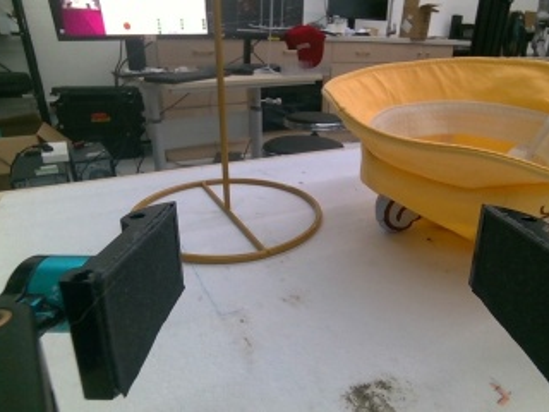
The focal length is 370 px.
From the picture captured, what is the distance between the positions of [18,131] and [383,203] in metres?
2.510

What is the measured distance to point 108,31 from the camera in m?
1.455

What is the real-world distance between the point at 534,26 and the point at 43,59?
11.062 feet

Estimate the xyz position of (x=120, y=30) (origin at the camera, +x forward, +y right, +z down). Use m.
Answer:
(1.473, -0.599, -0.687)

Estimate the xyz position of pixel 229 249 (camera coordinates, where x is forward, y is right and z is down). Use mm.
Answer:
(267, -32, 31)

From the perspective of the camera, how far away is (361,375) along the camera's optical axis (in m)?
0.166

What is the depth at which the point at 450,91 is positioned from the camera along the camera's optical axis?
1.077 feet

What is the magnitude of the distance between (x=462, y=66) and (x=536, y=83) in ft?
0.203

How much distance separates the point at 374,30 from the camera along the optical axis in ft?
9.623

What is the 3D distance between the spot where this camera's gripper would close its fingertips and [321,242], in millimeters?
165

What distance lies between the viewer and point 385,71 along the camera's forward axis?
327 mm

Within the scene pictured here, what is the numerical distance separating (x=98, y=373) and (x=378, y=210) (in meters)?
0.243

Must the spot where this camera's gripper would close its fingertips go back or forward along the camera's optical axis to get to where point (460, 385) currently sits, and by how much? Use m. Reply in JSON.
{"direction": "forward", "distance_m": 0.046}

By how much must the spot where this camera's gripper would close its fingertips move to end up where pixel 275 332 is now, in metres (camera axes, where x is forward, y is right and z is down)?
(0.078, -0.014, 0.057)

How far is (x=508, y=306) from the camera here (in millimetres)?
85

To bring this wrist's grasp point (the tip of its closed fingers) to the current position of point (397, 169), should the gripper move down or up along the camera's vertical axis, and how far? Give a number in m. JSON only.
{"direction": "up", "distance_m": 0.030}

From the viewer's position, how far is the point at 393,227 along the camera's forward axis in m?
0.286

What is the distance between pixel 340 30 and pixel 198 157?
147.5cm

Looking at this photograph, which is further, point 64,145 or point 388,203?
point 64,145

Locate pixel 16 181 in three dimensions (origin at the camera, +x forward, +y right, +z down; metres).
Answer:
(1.253, -0.848, -0.082)

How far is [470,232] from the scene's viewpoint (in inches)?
9.11

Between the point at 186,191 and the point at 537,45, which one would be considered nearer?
the point at 186,191

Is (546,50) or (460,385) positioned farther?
(546,50)

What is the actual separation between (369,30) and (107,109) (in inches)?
80.99

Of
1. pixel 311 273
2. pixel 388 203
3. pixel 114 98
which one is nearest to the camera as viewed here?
pixel 311 273

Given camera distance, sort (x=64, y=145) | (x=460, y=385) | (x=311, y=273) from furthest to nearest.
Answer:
(x=64, y=145), (x=311, y=273), (x=460, y=385)

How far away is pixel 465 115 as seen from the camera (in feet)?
1.071
